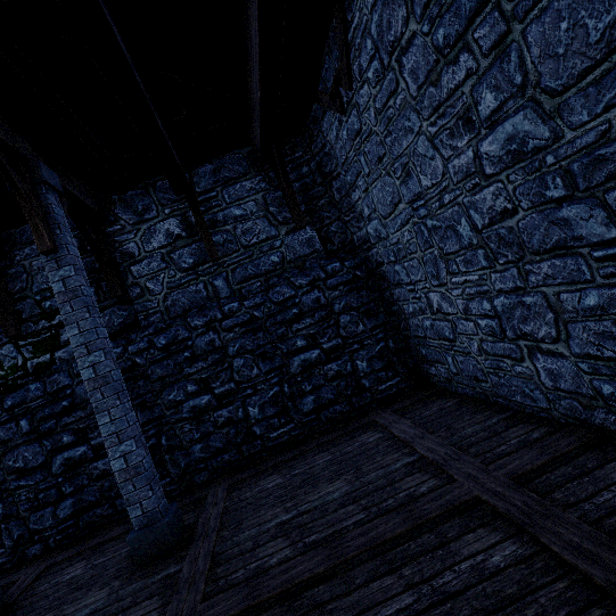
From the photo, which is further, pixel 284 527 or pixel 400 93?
pixel 400 93

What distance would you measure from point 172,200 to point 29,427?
16.4ft

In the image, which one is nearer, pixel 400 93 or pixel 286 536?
pixel 286 536

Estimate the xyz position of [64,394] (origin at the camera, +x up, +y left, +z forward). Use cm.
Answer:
(-159, 452, 658)

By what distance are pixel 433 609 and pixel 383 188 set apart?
5.11m

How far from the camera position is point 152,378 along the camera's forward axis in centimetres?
669

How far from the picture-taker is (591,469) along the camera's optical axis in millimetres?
3220

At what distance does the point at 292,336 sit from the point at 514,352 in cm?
382

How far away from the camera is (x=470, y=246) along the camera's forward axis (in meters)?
4.34

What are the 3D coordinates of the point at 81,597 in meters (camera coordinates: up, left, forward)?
(-3.42, 2.70, 4.32)

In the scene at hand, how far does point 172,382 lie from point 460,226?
17.9 ft

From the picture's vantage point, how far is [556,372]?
12.8 ft

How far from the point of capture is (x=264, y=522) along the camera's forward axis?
4.43 meters

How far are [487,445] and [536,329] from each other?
54.5 inches

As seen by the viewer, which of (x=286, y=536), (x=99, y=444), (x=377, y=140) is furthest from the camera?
(x=99, y=444)

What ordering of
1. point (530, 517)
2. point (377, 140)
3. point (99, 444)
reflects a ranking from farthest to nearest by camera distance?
point (99, 444) → point (377, 140) → point (530, 517)

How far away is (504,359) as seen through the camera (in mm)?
4611

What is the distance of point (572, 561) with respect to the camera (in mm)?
2407

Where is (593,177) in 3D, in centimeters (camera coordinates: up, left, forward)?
(96, -206, 271)

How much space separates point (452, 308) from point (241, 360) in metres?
3.79

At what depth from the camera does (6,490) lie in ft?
20.7

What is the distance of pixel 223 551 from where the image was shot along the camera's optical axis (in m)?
4.13

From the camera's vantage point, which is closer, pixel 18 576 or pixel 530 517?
pixel 530 517
